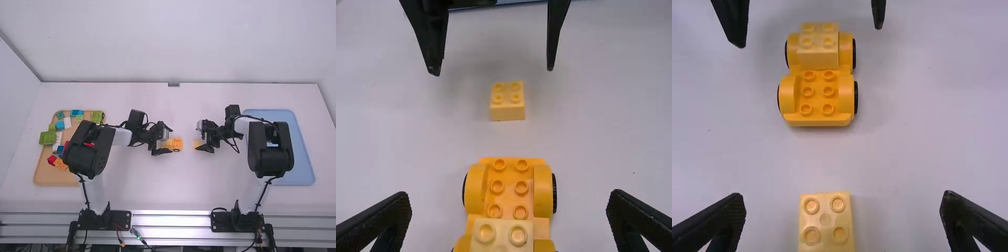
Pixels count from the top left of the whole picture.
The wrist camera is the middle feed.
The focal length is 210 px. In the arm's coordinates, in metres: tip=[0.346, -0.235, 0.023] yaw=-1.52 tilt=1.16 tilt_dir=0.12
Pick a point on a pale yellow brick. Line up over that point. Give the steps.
Pale yellow brick: at (501, 237)
Going straight down, the gripper lands at: (515, 216)
Gap right in the picture ~ -0.007 m
Gap up in the picture ~ -0.010 m
Picture right, in the arm's axes = (cos(yaw), sin(yaw)) = (cos(-1.52), sin(-1.52)) = (0.051, -0.999)
Picture up, in the arm's axes = (-sin(yaw), cos(yaw)) = (0.999, 0.051)
Move = gap right * picture right + gap up * picture up = -0.007 * (0.051, -0.999) + (-0.010) * (0.999, 0.051) = (-0.010, 0.006) m
Target = tip + move = (0.346, -0.235) + (-0.010, 0.006) = (0.336, -0.229) m
Distance to move = sqrt((-0.010)**2 + 0.006**2) = 0.012 m
Already lined up (within 0.02 m)? 0.012 < 0.02, so yes
